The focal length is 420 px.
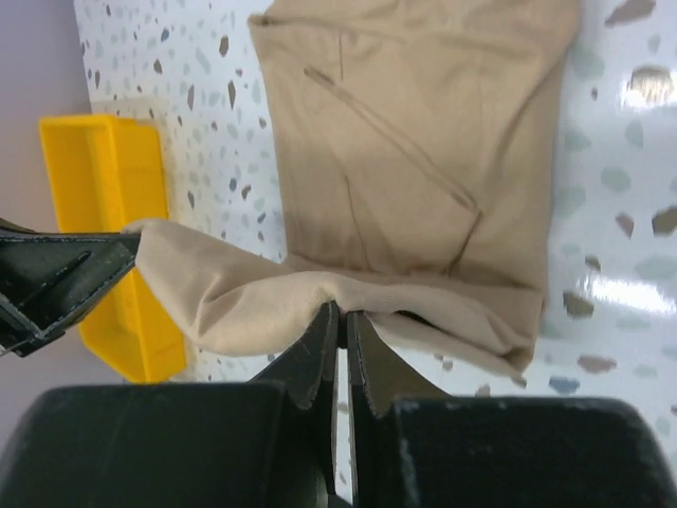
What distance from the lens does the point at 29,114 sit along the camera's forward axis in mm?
593

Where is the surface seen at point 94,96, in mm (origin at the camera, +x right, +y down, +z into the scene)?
(-371, -241, 605)

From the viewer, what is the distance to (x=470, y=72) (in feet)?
0.83

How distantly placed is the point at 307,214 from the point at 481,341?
22.3 centimetres

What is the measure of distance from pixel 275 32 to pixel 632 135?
0.28 metres

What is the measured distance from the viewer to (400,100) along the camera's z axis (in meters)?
0.30

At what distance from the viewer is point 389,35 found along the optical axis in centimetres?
29.2

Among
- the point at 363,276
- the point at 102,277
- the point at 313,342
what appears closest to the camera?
the point at 313,342

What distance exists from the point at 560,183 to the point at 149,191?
46.3 cm

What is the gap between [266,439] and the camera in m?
0.03

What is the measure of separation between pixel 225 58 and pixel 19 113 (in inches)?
15.36

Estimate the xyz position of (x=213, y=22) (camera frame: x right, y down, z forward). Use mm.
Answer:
(-131, -233, 404)

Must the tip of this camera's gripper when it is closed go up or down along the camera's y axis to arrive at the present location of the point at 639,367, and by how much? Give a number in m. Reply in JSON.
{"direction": "down", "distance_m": 0.045}

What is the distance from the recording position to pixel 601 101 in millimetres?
224

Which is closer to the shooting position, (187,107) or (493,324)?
(493,324)

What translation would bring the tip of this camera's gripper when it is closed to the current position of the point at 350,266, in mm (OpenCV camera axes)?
(4, -13, 202)

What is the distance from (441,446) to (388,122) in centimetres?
29.8

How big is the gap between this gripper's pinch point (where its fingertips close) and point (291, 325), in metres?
0.02

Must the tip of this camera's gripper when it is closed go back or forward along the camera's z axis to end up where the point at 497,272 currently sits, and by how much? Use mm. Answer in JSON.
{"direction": "forward", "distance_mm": 121}

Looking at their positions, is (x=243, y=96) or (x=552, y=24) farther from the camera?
(x=243, y=96)

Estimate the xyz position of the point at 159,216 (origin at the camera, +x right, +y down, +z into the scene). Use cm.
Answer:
(-24.2, -5.7, 53.4)

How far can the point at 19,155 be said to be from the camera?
0.59 meters

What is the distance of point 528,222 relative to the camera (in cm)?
25.2

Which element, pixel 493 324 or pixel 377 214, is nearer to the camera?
pixel 493 324

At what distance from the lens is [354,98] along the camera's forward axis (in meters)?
0.32

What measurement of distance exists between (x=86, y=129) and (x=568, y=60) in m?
0.67

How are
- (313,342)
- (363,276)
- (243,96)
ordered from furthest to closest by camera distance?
(243,96) > (363,276) > (313,342)
